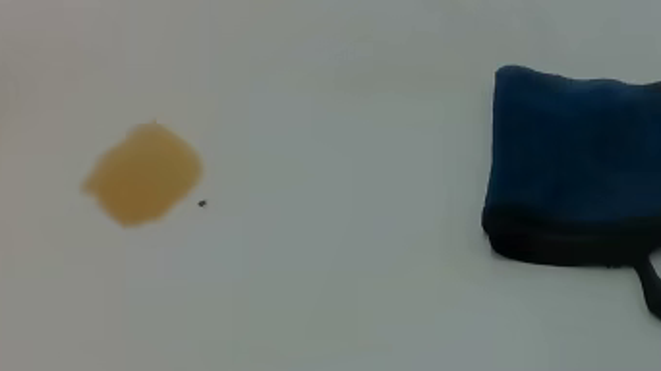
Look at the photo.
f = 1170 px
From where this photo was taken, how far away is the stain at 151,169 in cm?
60.7 cm

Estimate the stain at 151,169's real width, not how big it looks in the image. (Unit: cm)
5.6 cm

